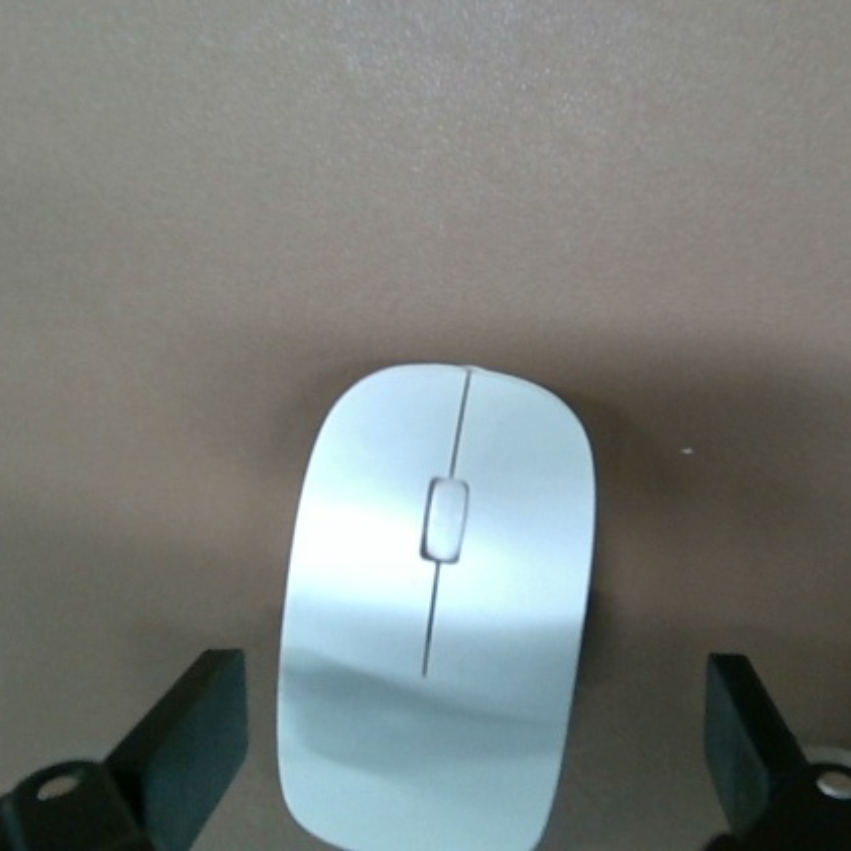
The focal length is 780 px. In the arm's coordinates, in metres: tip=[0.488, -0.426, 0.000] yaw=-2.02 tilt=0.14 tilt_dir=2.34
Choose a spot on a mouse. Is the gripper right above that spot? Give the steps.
Mouse: at (436, 601)
Going straight down, the gripper lands at: (477, 671)
Offset right in the picture ~ -0.005 m
Offset up in the picture ~ 0.023 m
Picture right, in the arm's axes = (cos(yaw), sin(yaw)) = (cos(-2.02), sin(-2.02)) = (-0.434, -0.901)
Picture up, in the arm's axes = (-sin(yaw), cos(yaw)) = (0.901, -0.434)
Move = offset right * picture right + offset up * picture up = -0.005 * (-0.434, -0.901) + 0.023 * (0.901, -0.434) = (0.023, -0.005) m
Goal = tip + move = (0.488, -0.426) + (0.023, -0.005) = (0.511, -0.431) m
Distance to move = sqrt(0.023**2 + (-0.005)**2) = 0.024 m
Lined up (within 0.02 m)? 0.024 >= 0.02, so no
